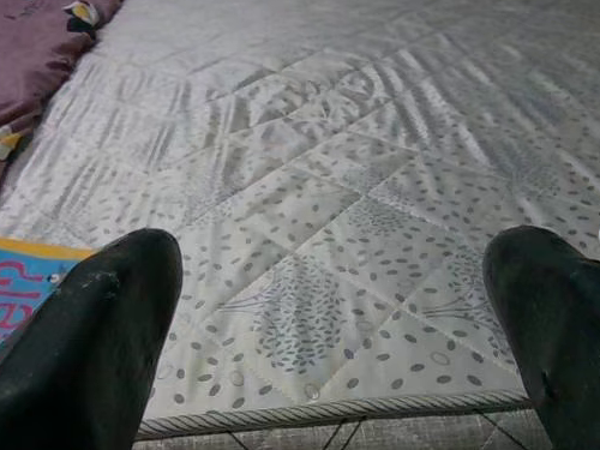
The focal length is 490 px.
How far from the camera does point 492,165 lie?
0.465 m

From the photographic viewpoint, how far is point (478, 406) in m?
0.278

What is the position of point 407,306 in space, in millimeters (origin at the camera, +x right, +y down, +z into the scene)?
(74, 57, 335)

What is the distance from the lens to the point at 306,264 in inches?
14.75

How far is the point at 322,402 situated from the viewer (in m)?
0.286

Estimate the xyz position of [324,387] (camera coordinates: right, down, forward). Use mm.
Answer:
(15, 98, 293)

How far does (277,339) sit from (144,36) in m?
0.704

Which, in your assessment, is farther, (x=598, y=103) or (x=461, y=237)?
(x=598, y=103)

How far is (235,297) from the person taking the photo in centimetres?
35.4

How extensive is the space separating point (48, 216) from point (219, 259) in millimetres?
186

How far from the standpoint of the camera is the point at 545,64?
65.9 cm

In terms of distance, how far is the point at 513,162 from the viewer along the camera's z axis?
0.467 meters

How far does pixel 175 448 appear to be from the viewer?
0.275 metres

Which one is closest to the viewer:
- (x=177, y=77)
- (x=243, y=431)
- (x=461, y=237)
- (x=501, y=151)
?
(x=243, y=431)

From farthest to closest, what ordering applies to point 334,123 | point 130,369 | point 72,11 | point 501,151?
point 72,11
point 334,123
point 501,151
point 130,369

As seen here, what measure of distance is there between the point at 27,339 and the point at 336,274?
31.0 cm

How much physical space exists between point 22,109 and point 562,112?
0.634 metres

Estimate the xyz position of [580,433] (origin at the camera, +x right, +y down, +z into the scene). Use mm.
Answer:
(41, 30, 70)

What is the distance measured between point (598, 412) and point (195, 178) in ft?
1.469

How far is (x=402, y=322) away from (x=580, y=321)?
26.4 cm

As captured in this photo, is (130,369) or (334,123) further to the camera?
(334,123)

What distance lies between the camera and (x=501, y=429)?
274 mm

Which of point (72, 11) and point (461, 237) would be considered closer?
point (461, 237)
